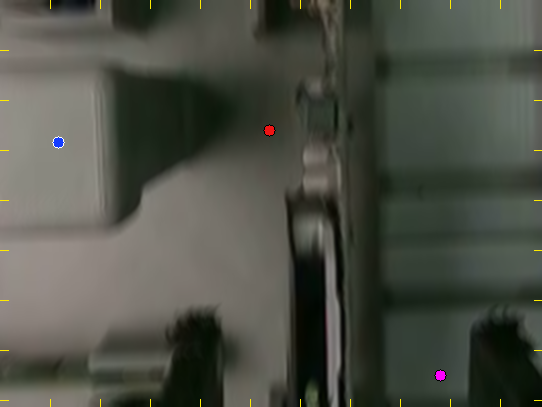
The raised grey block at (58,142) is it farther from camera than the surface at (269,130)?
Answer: No
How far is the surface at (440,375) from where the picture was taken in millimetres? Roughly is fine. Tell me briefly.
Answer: That's 289 mm.
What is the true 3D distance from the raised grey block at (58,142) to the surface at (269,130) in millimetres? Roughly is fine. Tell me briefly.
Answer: Around 144 mm, point to point.
